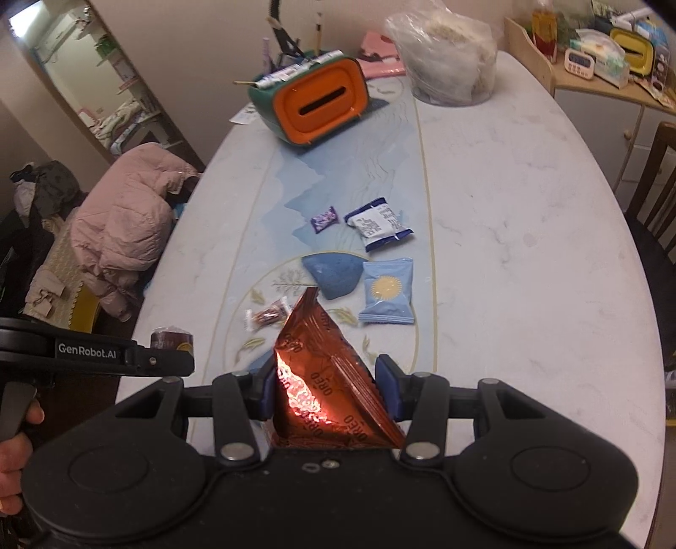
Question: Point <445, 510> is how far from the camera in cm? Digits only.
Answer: 4.1

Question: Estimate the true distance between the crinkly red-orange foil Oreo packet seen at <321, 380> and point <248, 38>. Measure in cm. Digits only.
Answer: 107.8

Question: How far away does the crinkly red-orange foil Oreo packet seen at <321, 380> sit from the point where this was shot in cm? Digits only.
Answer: 11.7

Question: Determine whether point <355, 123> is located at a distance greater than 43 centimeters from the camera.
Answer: Yes

